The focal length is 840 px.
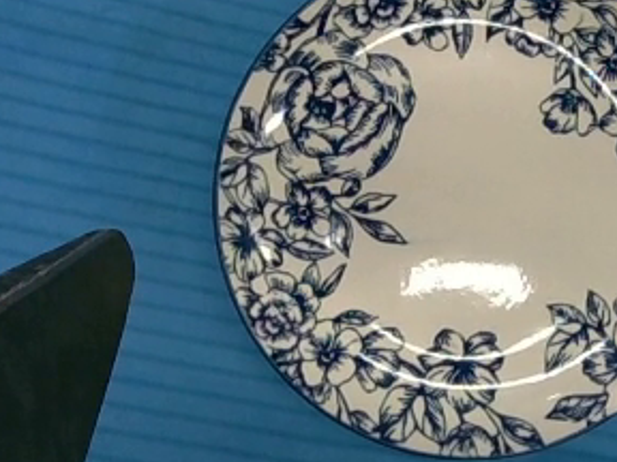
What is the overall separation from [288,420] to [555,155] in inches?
6.77

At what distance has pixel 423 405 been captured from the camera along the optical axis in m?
0.345

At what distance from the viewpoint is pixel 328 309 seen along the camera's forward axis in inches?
14.01

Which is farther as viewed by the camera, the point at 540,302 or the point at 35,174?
the point at 35,174

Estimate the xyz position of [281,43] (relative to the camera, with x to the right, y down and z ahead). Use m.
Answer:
(-0.011, -0.077, 0.342)

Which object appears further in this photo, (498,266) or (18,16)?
(18,16)

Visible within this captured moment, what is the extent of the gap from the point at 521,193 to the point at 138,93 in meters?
0.185

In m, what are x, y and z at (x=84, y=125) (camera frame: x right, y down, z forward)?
(-0.103, -0.050, 0.402)

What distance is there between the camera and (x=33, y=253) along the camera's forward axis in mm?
400

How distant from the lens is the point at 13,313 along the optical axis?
112mm

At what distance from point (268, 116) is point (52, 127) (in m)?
0.115

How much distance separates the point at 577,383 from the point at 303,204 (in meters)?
0.138

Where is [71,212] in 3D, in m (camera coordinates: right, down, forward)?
(-0.107, -0.009, 0.400)

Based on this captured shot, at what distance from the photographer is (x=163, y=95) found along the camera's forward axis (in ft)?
1.326

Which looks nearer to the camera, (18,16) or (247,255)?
(247,255)

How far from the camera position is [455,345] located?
359mm

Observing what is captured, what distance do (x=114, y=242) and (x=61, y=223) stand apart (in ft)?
0.864

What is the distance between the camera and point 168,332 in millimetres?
398

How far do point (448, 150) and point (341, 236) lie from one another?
0.059 metres

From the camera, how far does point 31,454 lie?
0.391 ft

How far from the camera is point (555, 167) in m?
0.353
